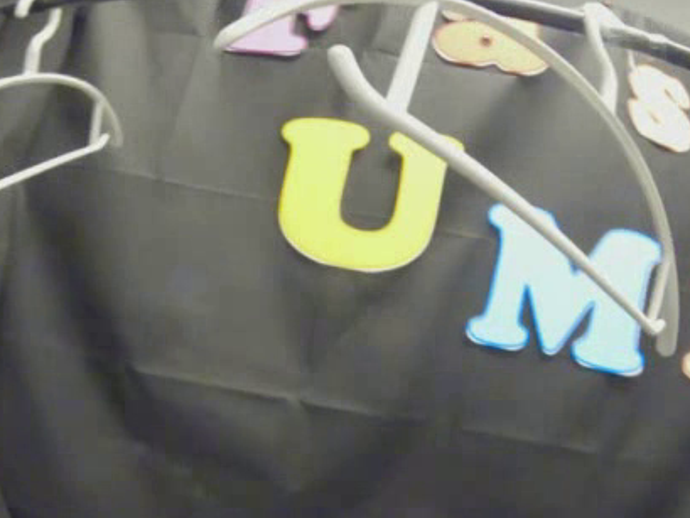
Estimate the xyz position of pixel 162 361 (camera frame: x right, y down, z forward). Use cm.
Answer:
(-25.5, 15.9, 71.1)

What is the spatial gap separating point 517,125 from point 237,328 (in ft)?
1.683

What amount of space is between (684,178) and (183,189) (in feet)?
2.326

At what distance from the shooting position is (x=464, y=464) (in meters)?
0.642

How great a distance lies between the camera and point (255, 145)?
2.375 feet

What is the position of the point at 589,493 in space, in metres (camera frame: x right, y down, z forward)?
(0.346, 0.335, 0.614)

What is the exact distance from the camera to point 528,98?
737 mm

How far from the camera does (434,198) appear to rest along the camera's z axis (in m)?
0.695

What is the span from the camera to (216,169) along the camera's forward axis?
0.717m

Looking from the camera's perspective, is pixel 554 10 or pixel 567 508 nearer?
pixel 554 10

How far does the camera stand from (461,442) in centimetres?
64.6

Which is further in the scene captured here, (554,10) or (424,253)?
(424,253)

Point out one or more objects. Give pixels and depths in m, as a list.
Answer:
- rail (513, 7): 0.238 m

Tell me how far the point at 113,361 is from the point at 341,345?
0.333m

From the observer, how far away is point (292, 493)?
0.680 metres

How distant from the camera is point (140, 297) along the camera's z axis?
71.4cm

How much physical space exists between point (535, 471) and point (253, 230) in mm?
519
